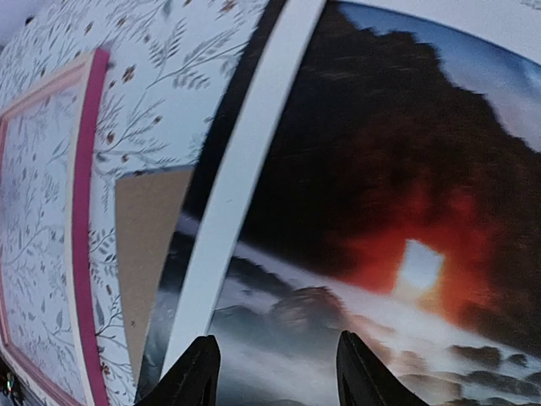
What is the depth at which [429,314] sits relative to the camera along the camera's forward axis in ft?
0.44

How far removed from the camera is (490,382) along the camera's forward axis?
114mm

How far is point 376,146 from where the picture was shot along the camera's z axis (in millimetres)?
147

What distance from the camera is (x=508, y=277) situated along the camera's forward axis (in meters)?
0.12

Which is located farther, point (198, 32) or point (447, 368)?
point (198, 32)

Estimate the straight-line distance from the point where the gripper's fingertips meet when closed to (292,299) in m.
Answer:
0.07

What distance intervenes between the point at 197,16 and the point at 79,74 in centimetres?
15.5

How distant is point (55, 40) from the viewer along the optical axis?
0.970ft

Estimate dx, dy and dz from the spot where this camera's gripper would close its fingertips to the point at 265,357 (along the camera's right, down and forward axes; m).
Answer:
(-0.005, 0.045, 0.069)

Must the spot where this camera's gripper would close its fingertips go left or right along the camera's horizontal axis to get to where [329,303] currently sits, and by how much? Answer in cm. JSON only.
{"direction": "right", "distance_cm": 3.0}

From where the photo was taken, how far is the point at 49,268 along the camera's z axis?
0.26m

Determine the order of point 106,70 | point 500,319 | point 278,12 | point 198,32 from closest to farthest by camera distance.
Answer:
point 500,319 < point 278,12 < point 198,32 < point 106,70

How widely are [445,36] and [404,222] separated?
118 millimetres

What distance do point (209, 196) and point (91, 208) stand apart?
0.14m

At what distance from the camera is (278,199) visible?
164 millimetres

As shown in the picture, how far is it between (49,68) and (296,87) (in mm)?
370

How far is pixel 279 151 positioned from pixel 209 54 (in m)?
0.10

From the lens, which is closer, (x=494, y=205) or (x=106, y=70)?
(x=494, y=205)

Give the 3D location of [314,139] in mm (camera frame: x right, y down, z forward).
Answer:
(24, -35, 159)

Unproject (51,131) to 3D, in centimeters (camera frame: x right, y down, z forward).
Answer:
(-26.3, -8.3, 26.8)

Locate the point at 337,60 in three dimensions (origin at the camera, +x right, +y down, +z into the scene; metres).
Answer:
(0.040, -0.085, 0.157)

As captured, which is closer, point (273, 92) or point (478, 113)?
point (478, 113)

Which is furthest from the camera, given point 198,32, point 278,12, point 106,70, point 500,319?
point 106,70

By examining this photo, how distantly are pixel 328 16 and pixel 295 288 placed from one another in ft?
0.57

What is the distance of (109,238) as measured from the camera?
8.62 inches

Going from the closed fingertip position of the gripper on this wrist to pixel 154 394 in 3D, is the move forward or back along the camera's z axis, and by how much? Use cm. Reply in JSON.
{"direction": "back", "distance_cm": 3.6}

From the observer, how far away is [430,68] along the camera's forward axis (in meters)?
0.14
